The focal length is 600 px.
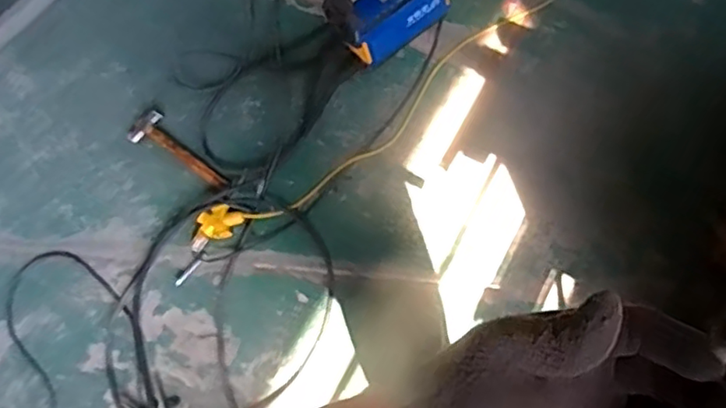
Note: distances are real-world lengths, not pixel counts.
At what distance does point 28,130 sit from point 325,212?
85.7 cm

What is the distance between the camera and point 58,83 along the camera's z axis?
1.836 meters

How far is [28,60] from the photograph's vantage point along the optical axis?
185.3 cm

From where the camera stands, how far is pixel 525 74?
1.625 metres

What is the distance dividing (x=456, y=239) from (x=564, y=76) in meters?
0.557

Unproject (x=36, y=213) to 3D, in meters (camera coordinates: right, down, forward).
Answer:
(-0.824, 0.019, 1.726)

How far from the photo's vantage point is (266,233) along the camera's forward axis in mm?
1595

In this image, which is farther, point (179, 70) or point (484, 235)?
point (179, 70)

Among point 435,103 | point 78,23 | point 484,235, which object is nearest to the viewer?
point 484,235

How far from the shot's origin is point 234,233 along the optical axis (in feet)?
5.257

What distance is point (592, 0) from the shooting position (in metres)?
1.628

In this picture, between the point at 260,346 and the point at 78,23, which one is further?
the point at 78,23

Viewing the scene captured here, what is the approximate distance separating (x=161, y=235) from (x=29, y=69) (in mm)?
651

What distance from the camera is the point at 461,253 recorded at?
1487 mm

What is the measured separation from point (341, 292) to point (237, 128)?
1.769ft

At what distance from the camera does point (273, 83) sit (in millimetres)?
1738

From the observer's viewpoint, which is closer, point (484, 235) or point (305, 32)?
point (484, 235)

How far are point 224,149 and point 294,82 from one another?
10.38 inches

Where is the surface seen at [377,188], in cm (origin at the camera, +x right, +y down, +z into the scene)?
(4.6, -4.2, 158.5)

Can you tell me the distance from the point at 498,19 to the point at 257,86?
2.325 ft

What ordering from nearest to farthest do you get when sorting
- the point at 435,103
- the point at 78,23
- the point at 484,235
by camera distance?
the point at 484,235
the point at 435,103
the point at 78,23

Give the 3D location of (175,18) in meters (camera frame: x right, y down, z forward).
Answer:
(-0.553, -0.570, 1.927)

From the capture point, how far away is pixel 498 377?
0.935 ft
